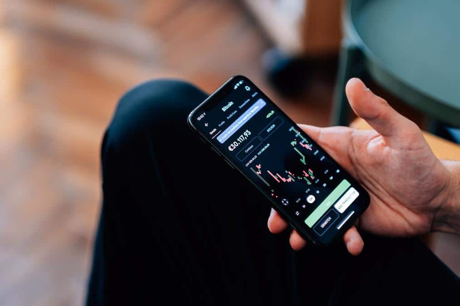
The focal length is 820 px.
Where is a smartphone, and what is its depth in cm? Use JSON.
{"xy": [279, 161], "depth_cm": 59.9}
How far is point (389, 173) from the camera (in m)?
0.579
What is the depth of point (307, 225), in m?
0.586
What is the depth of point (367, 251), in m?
0.580
